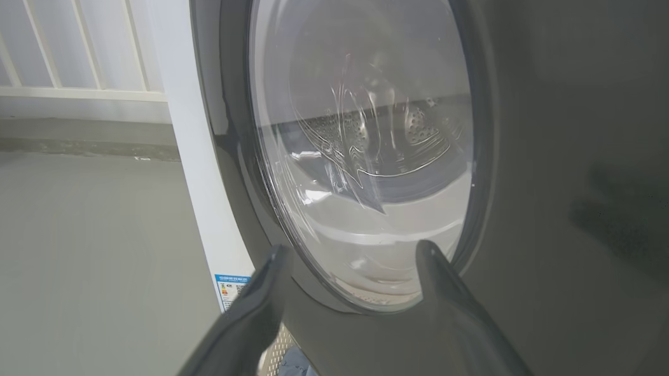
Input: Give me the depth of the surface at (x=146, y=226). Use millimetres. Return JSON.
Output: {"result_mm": 918}
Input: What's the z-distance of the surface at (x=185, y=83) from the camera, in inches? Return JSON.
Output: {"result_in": 16.6}
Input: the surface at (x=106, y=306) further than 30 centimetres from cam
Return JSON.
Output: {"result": true}
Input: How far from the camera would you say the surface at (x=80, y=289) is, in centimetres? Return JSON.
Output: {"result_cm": 72.3}
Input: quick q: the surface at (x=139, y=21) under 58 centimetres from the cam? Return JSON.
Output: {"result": false}
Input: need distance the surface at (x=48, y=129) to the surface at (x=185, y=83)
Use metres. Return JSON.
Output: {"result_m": 1.333}
